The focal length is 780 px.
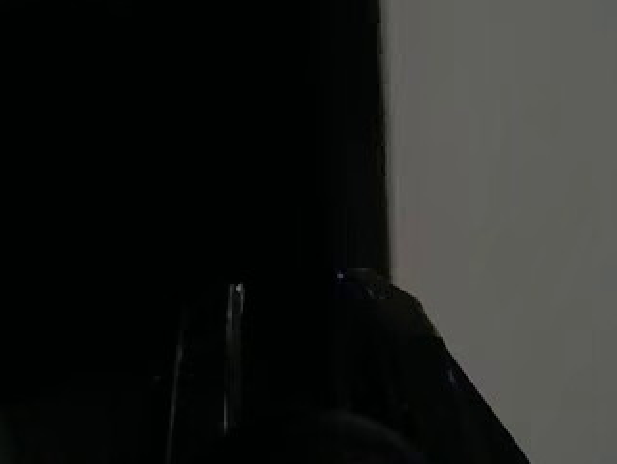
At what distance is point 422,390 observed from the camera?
7.8 cm

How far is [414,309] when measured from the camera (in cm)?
9.0

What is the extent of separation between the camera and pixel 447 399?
7.7 centimetres

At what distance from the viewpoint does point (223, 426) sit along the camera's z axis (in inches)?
2.92

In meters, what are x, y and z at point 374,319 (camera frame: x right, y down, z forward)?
(0.007, 0.009, 0.088)

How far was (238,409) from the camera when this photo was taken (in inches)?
3.04

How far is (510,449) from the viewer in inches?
3.04

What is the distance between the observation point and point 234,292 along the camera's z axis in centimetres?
9.1

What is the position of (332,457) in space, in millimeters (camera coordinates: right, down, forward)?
(2, 18, 65)

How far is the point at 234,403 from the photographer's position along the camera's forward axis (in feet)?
0.25

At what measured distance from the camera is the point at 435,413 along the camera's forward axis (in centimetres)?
7.6
